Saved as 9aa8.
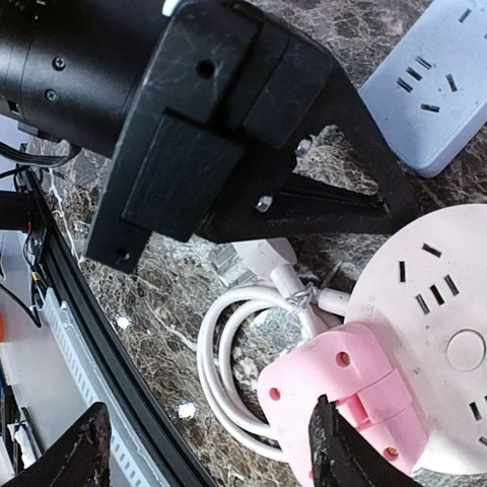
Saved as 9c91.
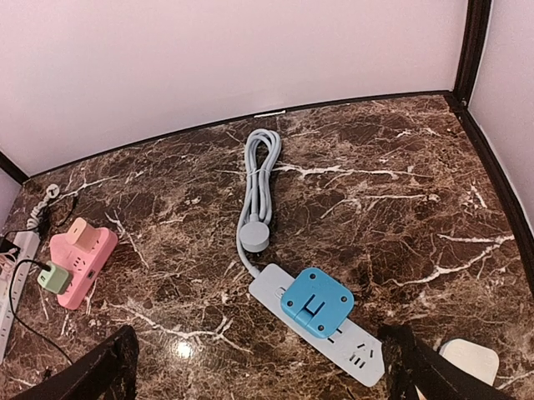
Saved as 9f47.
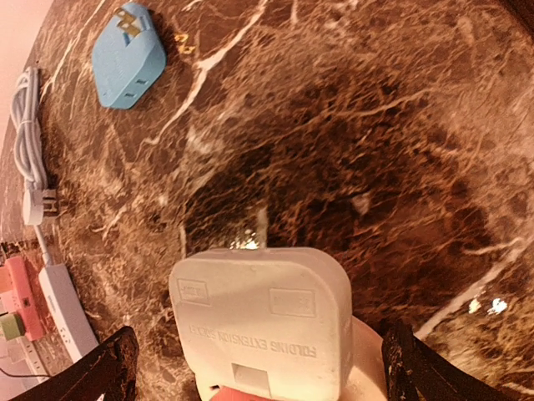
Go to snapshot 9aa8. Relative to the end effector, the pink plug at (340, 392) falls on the right.
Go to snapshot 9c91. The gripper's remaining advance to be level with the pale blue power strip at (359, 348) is ten centimetres.
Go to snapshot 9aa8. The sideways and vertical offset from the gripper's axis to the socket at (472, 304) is nine centimetres right and three centimetres up.
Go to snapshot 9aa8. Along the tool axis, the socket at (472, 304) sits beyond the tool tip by one centimetre.
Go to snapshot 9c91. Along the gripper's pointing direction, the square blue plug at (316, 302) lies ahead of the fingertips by thirteen centimetres.
